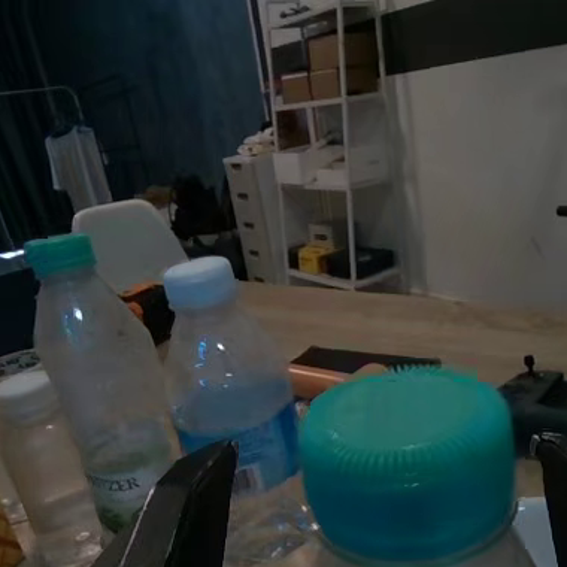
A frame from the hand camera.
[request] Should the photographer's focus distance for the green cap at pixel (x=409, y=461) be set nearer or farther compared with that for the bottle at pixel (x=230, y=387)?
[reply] nearer
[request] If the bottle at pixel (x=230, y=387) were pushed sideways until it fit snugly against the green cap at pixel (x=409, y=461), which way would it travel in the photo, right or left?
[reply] right
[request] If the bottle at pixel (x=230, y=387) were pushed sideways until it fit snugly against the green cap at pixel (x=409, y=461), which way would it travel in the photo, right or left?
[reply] right
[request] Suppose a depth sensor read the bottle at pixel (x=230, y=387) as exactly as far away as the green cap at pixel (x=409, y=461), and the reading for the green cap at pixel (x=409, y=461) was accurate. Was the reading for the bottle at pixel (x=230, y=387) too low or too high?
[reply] too low
